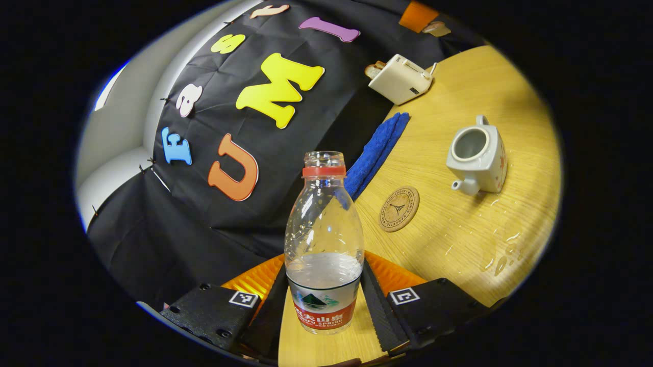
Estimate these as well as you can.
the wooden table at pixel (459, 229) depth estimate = 13 centimeters
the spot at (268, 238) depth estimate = 73 centimeters
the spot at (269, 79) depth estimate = 48 centimeters
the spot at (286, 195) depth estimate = 64 centimeters
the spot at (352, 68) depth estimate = 46 centimeters
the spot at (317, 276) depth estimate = 9 centimeters
